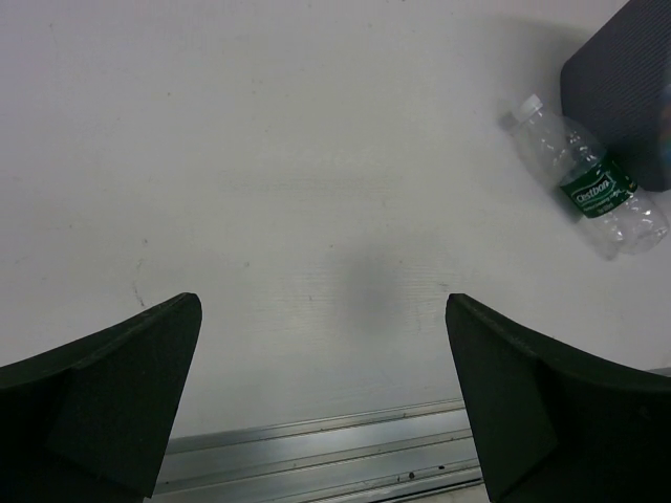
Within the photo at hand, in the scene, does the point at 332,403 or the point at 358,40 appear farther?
the point at 358,40

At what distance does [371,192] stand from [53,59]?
32.2cm

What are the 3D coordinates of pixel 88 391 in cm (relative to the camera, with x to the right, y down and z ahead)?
(-5.2, 2.8, 8.5)

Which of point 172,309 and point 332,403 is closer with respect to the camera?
point 172,309

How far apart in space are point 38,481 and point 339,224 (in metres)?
0.35

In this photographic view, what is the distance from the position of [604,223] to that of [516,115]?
167mm

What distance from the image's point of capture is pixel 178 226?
1.206 feet

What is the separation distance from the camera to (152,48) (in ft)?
1.31

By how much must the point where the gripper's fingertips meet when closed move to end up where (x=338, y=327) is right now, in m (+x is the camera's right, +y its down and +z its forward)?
(0.006, 0.050, 0.238)

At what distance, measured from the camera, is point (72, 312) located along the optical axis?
0.33m

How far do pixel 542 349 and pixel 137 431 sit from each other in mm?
101

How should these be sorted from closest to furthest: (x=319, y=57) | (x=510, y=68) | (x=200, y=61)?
(x=200, y=61) → (x=319, y=57) → (x=510, y=68)

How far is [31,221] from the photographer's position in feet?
1.10

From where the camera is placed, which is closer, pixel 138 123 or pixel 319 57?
pixel 138 123

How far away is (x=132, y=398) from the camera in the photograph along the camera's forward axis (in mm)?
102

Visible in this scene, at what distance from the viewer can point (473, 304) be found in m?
0.13

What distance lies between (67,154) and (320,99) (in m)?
0.25

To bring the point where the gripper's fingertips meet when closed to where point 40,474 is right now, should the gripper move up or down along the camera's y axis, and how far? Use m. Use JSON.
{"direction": "down", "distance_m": 0.022}

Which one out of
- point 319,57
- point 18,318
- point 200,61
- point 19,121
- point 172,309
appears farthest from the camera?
point 319,57

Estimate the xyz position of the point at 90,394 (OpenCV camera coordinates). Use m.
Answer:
(-0.052, 0.029, 0.085)

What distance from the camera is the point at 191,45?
41.2 centimetres

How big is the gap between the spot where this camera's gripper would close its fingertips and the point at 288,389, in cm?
23.9

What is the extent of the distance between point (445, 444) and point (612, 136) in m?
0.40

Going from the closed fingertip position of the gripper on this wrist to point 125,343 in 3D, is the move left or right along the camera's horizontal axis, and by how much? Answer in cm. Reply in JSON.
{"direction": "left", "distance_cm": 4.6}

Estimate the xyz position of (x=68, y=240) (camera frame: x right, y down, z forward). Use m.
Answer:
(-0.226, -0.014, 0.340)

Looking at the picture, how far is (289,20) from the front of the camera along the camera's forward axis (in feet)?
1.48

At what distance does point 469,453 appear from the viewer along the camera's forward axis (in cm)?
39.5
